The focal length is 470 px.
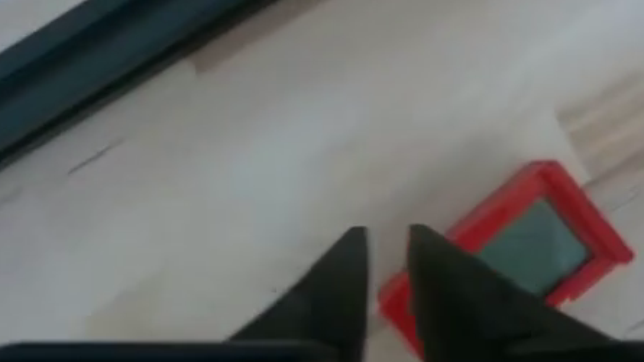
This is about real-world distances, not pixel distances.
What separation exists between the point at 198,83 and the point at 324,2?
45 mm

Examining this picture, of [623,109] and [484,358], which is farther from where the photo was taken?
[623,109]

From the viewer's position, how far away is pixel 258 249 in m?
0.141

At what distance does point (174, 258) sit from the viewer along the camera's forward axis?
0.469 ft

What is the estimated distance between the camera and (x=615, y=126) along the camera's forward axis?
0.135m

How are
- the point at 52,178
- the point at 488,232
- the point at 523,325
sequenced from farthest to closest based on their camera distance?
the point at 52,178, the point at 488,232, the point at 523,325

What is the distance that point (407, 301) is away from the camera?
5.20 inches

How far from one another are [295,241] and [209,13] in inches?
2.70

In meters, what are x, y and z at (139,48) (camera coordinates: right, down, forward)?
(-0.049, -0.036, 0.127)

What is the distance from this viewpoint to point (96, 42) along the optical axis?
0.127m

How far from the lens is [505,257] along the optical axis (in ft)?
0.414

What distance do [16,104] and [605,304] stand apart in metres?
0.176

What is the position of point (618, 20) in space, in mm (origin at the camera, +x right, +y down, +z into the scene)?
(90, -48, 134)

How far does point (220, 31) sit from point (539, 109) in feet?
0.321

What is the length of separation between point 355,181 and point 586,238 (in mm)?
66

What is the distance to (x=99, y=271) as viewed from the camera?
144mm

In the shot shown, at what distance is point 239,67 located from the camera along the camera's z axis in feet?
0.461

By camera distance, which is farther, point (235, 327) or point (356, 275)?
point (235, 327)

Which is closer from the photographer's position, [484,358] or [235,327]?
[484,358]

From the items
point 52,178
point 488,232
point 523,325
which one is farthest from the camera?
point 52,178

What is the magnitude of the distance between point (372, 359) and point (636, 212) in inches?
3.56

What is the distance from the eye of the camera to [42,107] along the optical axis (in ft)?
0.421

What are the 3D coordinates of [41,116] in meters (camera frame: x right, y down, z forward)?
(-0.075, -0.017, 0.129)
